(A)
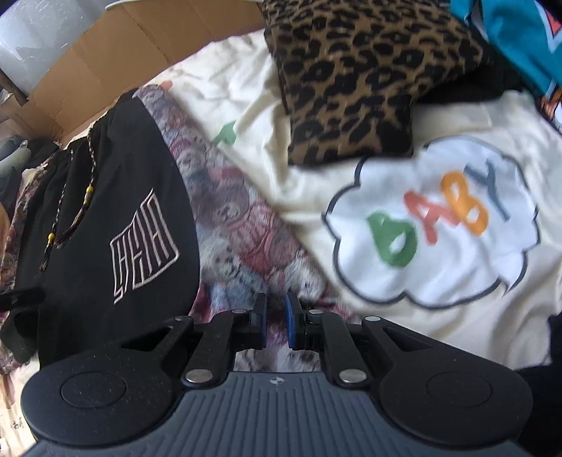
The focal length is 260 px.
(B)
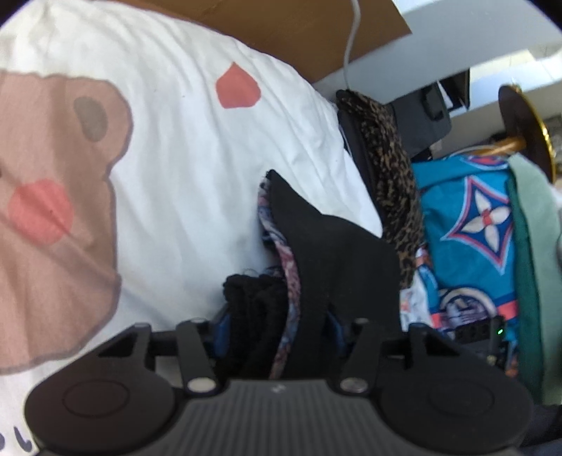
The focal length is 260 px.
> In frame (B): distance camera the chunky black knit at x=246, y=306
Approx. 14cm.
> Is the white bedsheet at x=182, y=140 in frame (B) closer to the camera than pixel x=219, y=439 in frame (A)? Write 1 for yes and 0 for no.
0
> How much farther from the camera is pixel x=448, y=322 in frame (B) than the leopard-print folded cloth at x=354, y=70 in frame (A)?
41cm.
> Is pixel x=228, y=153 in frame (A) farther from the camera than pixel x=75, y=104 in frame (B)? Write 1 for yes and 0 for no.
1
